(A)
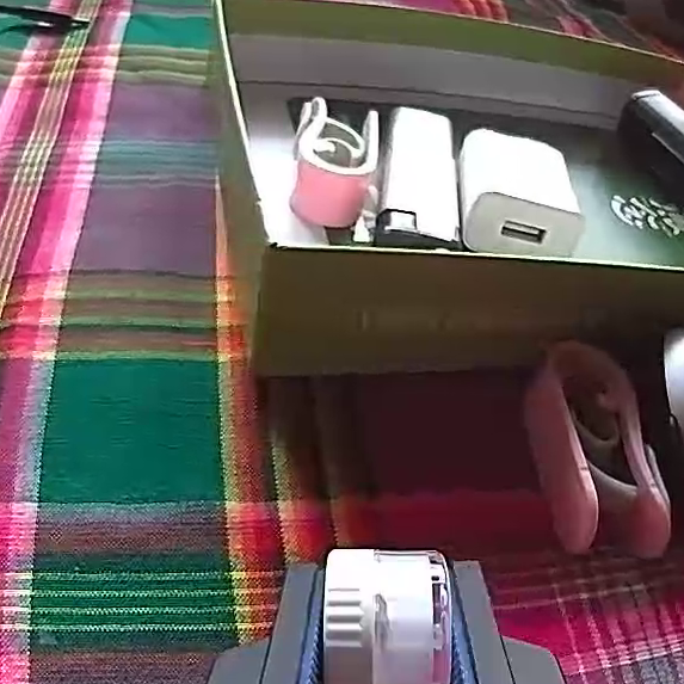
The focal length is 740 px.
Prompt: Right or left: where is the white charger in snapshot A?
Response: right

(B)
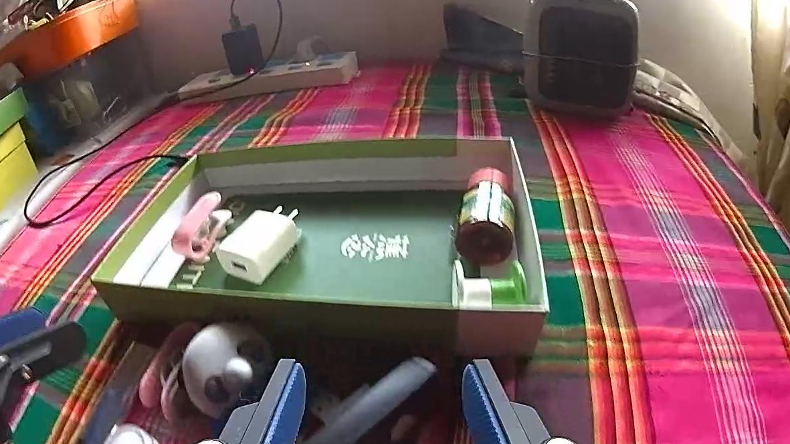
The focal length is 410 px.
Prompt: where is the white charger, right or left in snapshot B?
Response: left

